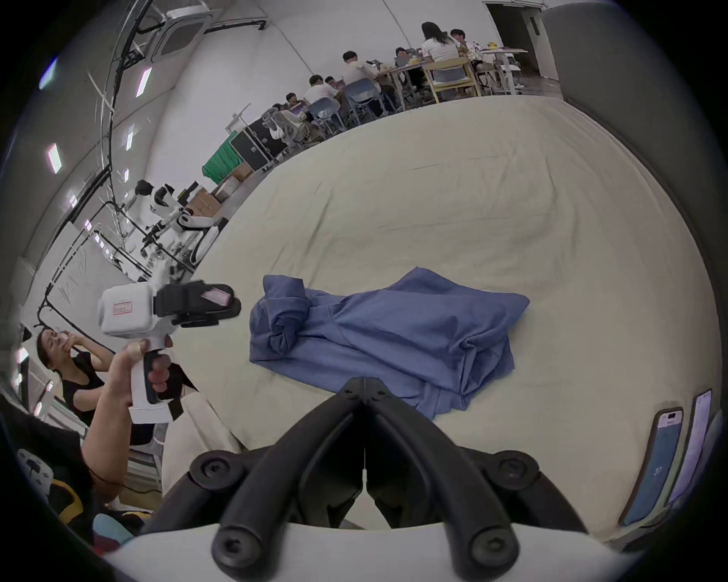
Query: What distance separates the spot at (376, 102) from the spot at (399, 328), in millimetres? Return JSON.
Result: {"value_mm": 3642}
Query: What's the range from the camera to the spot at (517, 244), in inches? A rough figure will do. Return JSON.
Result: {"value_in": 10}
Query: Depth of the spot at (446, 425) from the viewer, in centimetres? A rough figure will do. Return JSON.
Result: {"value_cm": 20}
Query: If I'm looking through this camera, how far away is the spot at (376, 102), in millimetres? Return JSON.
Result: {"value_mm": 2441}
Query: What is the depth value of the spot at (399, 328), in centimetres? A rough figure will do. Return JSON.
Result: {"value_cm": 25}
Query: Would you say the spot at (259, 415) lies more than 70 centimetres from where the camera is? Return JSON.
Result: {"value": false}
